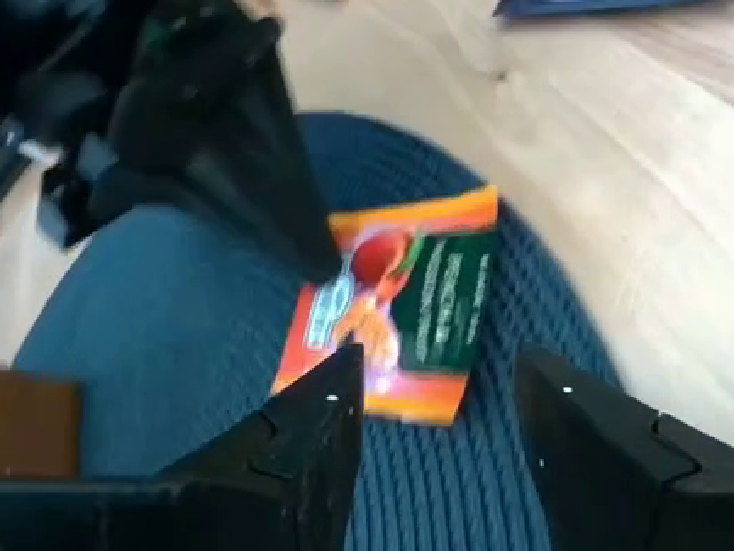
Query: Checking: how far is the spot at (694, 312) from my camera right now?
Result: 118 millimetres
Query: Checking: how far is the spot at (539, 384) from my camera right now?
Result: 92 millimetres
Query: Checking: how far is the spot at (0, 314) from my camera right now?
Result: 405 millimetres
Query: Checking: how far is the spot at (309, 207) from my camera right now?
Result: 183 millimetres
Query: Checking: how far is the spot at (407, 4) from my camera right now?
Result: 225 millimetres
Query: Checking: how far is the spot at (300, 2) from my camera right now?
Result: 283 millimetres
